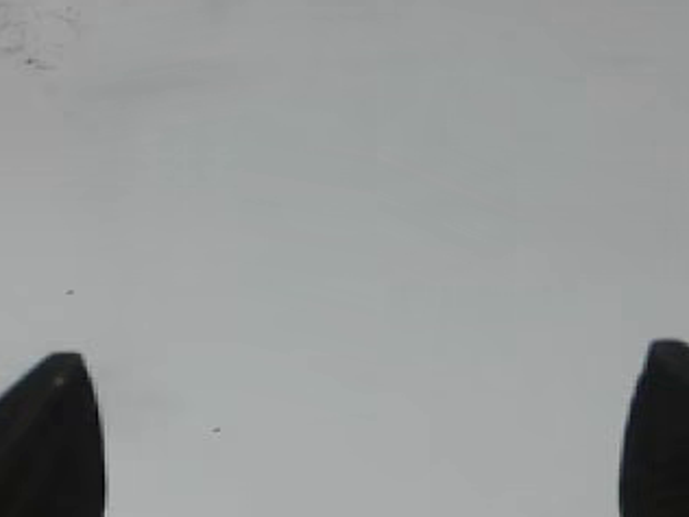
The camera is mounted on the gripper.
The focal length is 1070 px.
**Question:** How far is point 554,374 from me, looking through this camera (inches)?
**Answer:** It's about 14.3 inches away.

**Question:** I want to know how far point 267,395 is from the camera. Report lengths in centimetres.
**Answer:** Estimated at 36.4 centimetres.

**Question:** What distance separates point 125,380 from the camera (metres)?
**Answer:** Roughly 0.369 metres from the viewpoint.

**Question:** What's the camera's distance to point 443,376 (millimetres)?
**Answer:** Roughly 365 millimetres.

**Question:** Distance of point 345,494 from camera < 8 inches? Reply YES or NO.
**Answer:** NO

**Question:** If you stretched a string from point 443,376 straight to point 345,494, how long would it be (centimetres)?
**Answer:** Looks like 5.3 centimetres.

